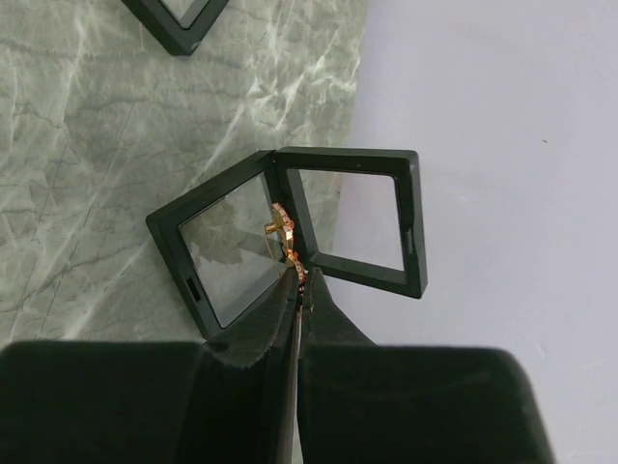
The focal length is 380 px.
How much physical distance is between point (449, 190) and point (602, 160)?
84 mm

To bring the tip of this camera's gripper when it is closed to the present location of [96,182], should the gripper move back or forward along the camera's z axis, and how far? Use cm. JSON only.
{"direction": "back", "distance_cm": 2.0}

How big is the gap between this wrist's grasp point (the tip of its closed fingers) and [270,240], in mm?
60

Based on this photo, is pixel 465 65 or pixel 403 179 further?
pixel 465 65

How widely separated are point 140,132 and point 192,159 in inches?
0.95

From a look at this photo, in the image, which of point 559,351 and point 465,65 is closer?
point 559,351

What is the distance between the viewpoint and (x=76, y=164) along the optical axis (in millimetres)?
123

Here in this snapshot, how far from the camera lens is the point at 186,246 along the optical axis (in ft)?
0.510

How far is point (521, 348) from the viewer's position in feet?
0.756

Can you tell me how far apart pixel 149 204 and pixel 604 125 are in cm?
23.5

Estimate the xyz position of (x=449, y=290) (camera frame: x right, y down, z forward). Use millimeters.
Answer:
(90, 41, 256)

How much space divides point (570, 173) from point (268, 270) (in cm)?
17.9

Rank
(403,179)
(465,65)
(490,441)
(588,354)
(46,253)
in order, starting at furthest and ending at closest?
1. (465,65)
2. (588,354)
3. (403,179)
4. (46,253)
5. (490,441)

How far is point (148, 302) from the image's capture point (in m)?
0.153

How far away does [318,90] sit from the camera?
0.705 ft

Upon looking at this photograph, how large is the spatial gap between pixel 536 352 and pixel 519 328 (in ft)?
0.053

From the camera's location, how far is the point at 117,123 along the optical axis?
13.1 centimetres

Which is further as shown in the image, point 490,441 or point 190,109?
point 190,109

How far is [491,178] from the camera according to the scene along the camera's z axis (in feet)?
0.787

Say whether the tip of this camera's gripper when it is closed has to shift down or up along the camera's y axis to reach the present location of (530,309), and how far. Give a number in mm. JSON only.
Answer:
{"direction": "down", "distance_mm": 30}

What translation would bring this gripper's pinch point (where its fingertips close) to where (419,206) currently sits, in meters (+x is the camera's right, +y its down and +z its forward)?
(0.047, -0.028, 0.005)

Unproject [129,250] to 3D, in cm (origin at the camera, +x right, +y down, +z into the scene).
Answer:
(-7.0, 0.8, 14.3)

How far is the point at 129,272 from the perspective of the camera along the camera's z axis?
5.67 inches

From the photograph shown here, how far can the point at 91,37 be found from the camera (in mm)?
120

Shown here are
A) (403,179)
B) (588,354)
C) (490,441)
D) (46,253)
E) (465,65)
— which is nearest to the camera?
(490,441)

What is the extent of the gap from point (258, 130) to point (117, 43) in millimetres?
71

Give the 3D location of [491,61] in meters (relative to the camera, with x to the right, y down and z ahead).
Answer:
(0.111, -0.107, 0.239)
